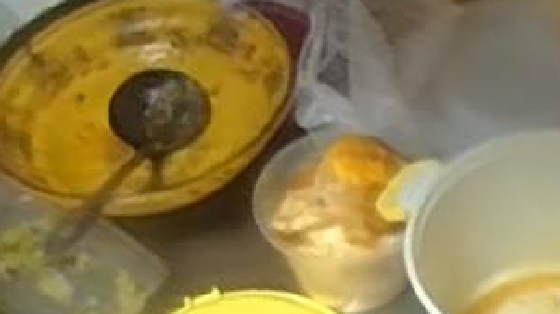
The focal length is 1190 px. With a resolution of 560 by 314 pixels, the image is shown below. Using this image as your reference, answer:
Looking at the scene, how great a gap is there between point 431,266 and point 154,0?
1.092 feet

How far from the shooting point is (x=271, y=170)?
0.840 m

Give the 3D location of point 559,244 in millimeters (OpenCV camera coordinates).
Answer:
(186, 58, 782)

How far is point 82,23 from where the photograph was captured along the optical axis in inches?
38.25

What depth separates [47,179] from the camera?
0.897 metres

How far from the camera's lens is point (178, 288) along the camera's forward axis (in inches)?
33.34

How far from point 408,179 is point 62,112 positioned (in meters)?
0.342

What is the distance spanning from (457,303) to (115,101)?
33.4cm

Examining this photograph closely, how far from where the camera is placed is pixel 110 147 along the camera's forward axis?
3.184 ft

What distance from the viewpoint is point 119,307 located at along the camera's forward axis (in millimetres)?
852

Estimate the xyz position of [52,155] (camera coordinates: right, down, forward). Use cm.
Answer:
(-17.3, -0.1, 93.9)

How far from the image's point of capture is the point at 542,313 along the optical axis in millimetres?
797

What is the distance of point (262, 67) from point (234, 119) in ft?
0.155

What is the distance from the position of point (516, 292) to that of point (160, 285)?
24.9 centimetres

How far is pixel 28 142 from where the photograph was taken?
0.926 metres

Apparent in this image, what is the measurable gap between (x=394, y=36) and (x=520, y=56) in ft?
0.462

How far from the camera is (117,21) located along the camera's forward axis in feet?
3.207

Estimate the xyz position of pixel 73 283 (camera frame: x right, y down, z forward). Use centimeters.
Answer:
(-14.9, 9.2, 88.3)
